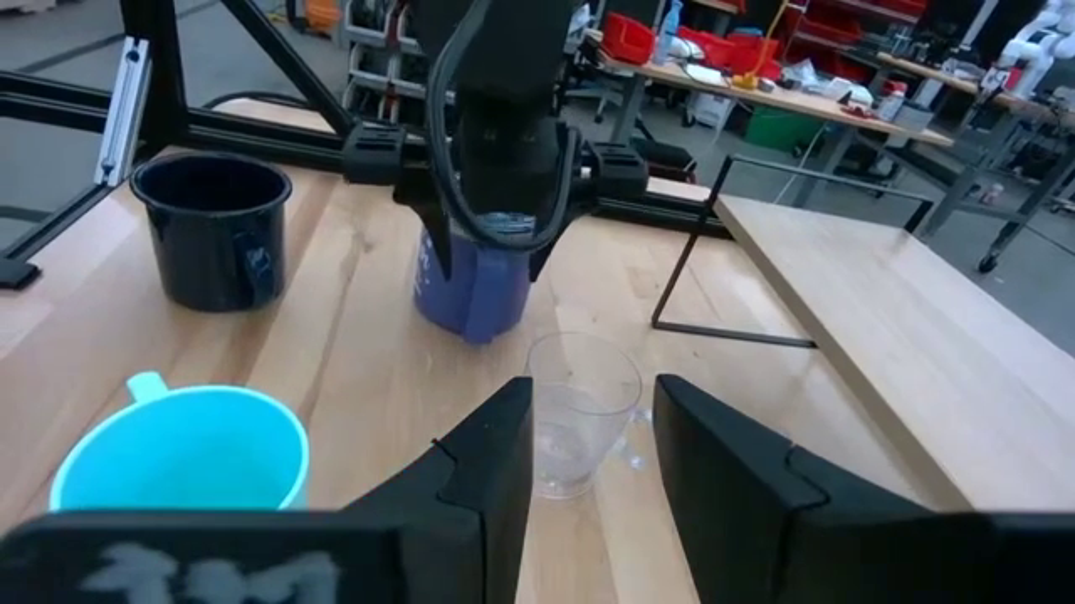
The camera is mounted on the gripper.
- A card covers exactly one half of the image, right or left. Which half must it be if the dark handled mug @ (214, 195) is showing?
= right
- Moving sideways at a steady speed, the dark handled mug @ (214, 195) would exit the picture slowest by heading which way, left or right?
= right
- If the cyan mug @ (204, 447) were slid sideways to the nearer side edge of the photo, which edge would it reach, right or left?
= left
